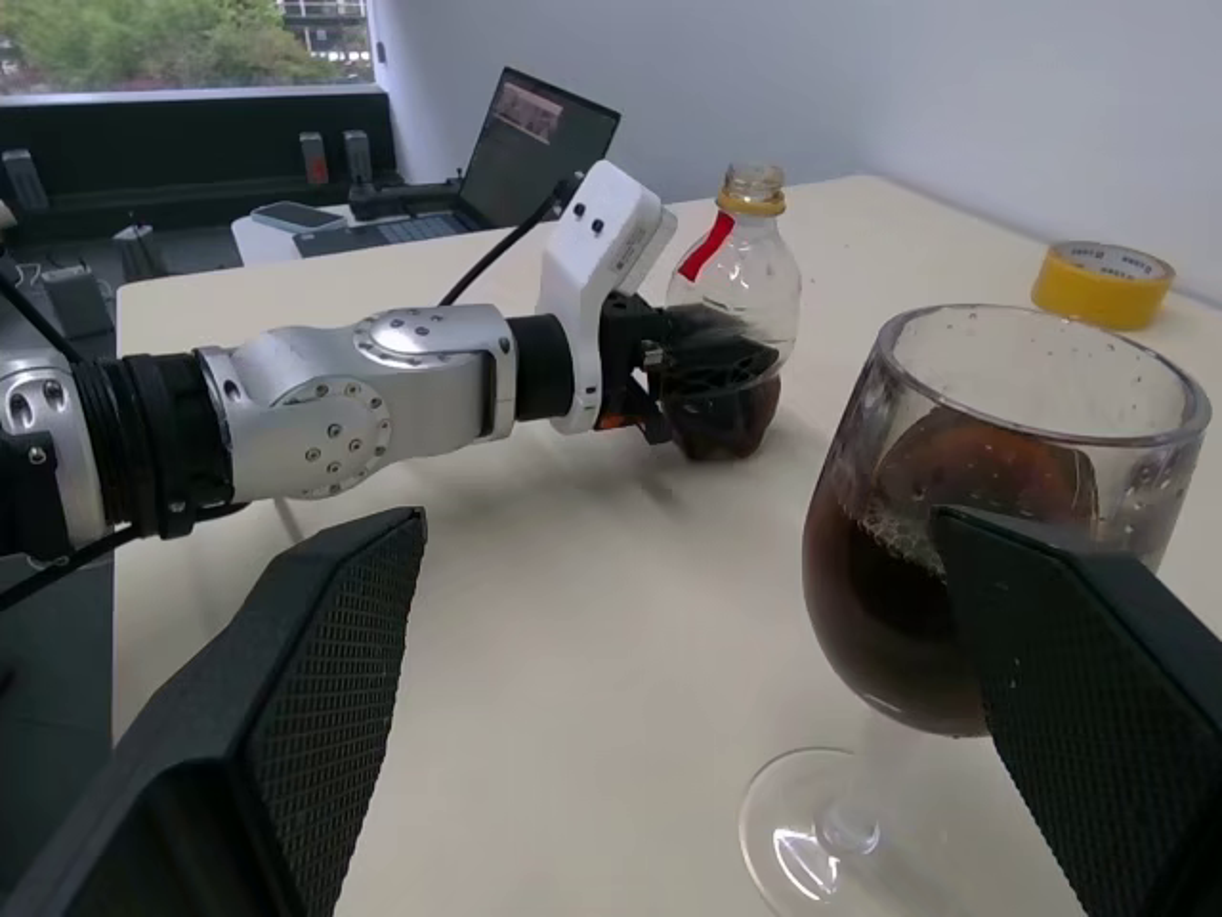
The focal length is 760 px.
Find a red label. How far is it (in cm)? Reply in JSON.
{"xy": [722, 228], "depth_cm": 36.7}
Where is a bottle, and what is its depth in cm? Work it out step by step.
Pixel: (736, 287)
Opposite edges: (724, 457), (741, 165)
Apparent size = √((741 - 724)² + (457 - 165)²) = 292 px
True size ≈ 14.5 cm
Distance = focal length · true size / apparent size = 760 · 14.5 / 292 = 37.7 cm
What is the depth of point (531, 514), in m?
0.37
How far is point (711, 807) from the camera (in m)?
0.25
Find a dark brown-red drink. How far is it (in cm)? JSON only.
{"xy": [871, 568], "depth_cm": 16.9}
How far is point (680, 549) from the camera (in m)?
0.35
